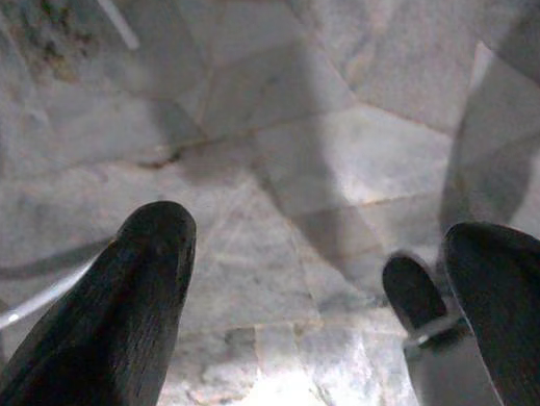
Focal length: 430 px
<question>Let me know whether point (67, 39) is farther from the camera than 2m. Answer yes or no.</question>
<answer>No</answer>
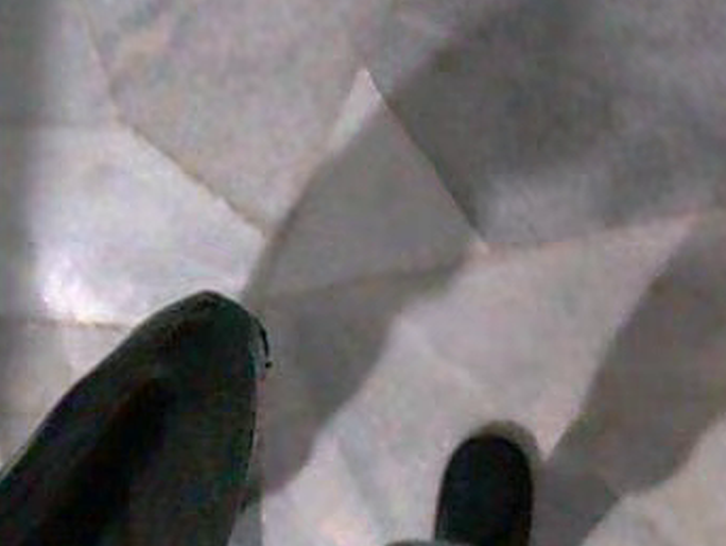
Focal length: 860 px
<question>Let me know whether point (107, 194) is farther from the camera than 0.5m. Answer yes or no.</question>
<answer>Yes</answer>
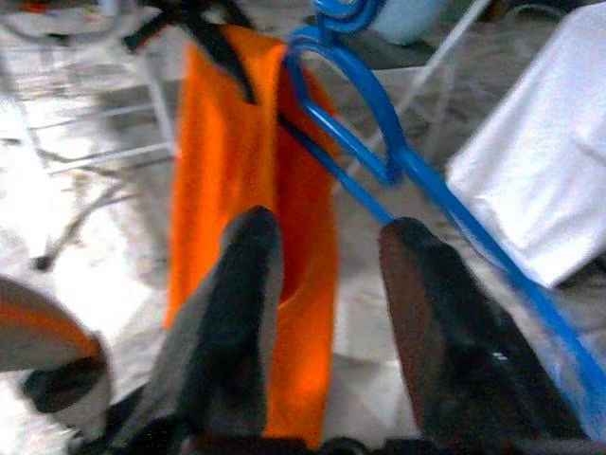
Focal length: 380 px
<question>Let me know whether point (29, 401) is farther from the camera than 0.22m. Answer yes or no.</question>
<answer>Yes</answer>
